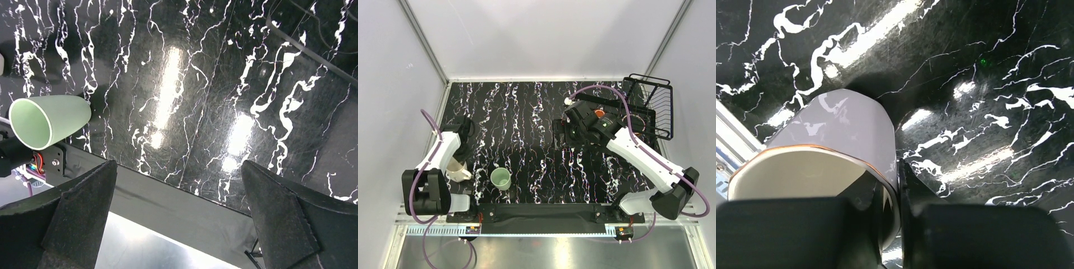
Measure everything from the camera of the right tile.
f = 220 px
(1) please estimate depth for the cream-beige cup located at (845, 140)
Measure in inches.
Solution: 3.8 in.
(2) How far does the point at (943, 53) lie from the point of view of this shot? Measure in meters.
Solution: 0.171 m.
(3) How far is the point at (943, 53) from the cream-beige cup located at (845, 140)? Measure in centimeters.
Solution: 11.7 cm.
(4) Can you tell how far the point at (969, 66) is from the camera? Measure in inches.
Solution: 6.8 in.
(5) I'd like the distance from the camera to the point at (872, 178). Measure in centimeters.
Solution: 10.4 cm.
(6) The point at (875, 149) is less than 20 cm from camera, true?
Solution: Yes.
